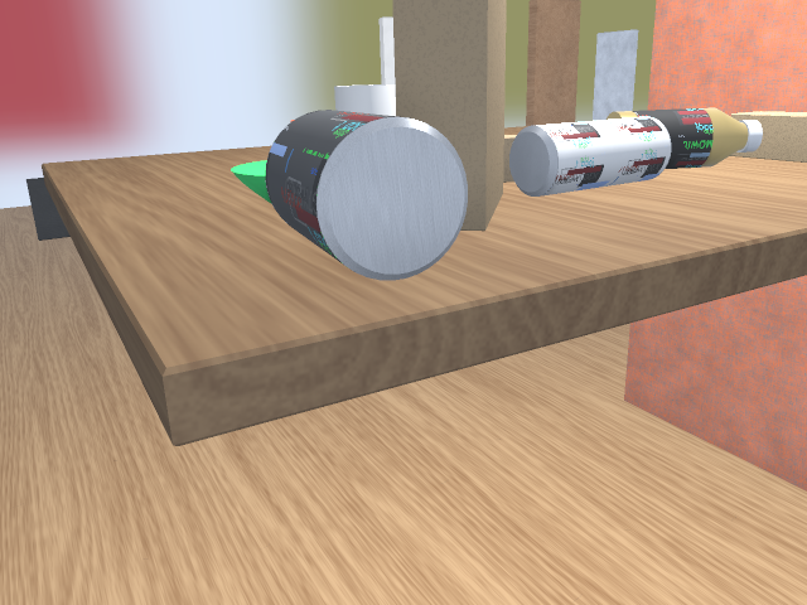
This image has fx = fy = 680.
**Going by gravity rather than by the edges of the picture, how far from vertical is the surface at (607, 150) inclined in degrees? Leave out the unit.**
13

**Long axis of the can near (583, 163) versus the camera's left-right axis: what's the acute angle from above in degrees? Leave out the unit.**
32

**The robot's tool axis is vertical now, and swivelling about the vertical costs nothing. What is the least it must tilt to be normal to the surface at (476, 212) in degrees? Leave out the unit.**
90

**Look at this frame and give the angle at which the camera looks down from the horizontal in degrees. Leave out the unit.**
18

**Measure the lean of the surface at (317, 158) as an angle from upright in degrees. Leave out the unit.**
33

